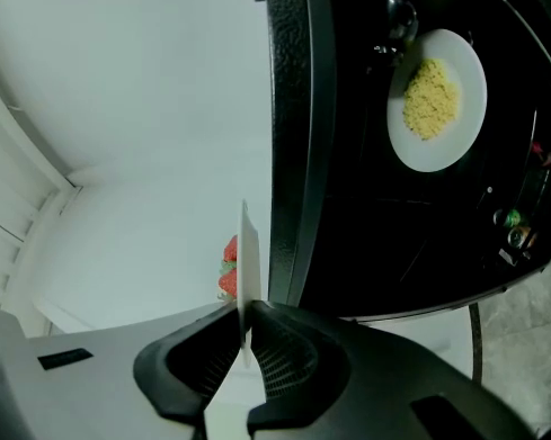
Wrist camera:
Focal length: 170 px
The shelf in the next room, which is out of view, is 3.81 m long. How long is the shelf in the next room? 3.81 m
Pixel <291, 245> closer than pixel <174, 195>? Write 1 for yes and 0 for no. 1
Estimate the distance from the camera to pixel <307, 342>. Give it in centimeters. Around 6.1 cm
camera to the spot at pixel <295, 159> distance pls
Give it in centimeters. Around 10.1 cm
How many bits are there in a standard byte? Eight bits
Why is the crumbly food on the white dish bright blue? It isn't blue; the crumbly food on the white dish is yellow.
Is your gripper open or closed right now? It is closed on a thin white object.
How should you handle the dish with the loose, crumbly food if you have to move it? Keep it level and move it slowly so the loose food doesn't spill.
